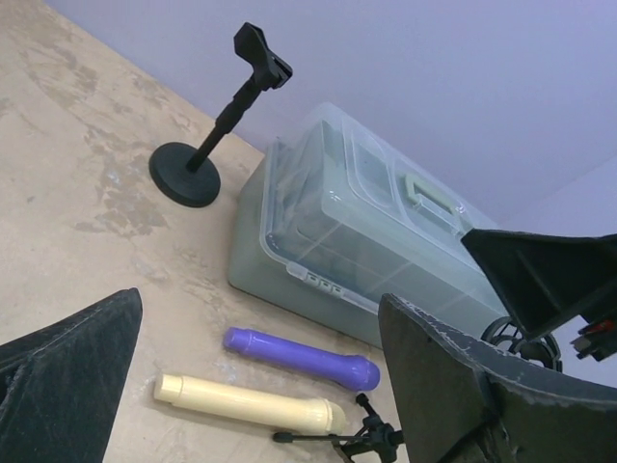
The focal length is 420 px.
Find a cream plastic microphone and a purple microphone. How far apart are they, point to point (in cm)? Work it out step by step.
Cream plastic microphone: at (303, 415), depth ~ 47.4 cm
Purple microphone: at (351, 370), depth ~ 55.8 cm
Gap across the image ~ 7.3 cm
Depth gap = 55.8 - 47.4 = 8.4 cm
Distance = sqrt(gap across the image**2 + depth gap**2) = sqrt(7.3**2 + 8.4**2) = 11.1 cm
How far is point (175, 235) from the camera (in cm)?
54.7
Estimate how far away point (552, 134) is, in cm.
67.1
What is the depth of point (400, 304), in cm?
12.8
